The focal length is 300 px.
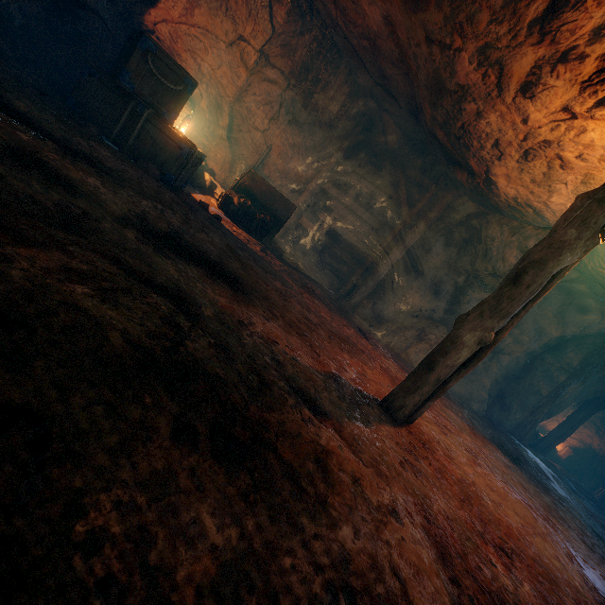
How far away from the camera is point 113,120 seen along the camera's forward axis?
5.27 metres

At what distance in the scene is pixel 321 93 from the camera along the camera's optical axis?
30.3 feet

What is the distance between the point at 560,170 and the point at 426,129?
9.21ft

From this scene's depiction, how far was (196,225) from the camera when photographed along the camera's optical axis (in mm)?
4266

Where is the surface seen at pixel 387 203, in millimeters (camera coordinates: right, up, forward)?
(2565, 2995, 9172)

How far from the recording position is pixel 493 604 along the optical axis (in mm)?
1884

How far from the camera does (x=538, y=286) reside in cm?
316

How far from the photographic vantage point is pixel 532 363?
11.4 metres

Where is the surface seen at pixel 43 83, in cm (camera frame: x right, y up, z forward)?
(-435, 367, 507)

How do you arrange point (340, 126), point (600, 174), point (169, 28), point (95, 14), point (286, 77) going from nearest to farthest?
point (600, 174) → point (95, 14) → point (169, 28) → point (286, 77) → point (340, 126)

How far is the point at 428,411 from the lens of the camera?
5.00 meters

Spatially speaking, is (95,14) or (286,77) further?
(286,77)

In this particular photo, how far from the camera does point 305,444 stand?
1745 millimetres

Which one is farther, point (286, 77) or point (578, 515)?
point (286, 77)

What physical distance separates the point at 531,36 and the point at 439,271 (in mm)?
7066

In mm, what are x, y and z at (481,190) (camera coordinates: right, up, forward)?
(4261, 2665, 7195)

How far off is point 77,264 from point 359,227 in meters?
8.70

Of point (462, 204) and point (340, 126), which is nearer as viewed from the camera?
point (462, 204)

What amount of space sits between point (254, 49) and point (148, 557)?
10.3 metres

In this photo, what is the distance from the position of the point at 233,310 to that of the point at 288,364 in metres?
0.74

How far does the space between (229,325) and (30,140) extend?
2337mm

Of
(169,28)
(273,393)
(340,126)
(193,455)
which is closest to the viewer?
(193,455)

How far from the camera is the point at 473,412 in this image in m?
9.36
